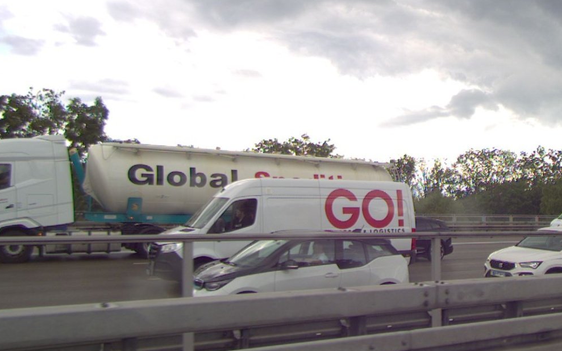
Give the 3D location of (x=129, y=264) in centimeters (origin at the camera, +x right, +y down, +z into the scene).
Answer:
(-421, 246, 1673)

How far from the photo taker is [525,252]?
39.1 ft

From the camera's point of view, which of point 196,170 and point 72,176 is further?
point 196,170

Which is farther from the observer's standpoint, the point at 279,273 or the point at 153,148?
the point at 153,148

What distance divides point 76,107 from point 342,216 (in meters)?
33.8

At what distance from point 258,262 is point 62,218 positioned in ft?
39.7

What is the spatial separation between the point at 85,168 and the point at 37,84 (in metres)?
20.9

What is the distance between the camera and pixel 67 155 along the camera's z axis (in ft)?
63.0

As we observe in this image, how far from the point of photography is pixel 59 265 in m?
16.7

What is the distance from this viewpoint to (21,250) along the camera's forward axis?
61.5ft

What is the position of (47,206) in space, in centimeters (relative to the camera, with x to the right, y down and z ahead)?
(-720, 96, 1898)

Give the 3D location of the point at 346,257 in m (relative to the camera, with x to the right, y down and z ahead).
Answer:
(1.23, 1.44, 10.18)

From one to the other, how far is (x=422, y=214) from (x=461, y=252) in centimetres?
713

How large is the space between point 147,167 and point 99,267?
14.8 feet

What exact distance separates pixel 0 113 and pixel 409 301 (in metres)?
43.3

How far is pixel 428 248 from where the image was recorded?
5.36 m

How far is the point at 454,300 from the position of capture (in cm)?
361

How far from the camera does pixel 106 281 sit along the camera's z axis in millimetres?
13912

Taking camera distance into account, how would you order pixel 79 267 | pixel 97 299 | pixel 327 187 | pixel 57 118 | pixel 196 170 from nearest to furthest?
1. pixel 97 299
2. pixel 327 187
3. pixel 79 267
4. pixel 196 170
5. pixel 57 118

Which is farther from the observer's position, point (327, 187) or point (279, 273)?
point (327, 187)

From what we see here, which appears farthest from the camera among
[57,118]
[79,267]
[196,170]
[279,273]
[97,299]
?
[57,118]

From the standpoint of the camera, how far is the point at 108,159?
19.7 metres

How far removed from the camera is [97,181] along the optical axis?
20365 millimetres
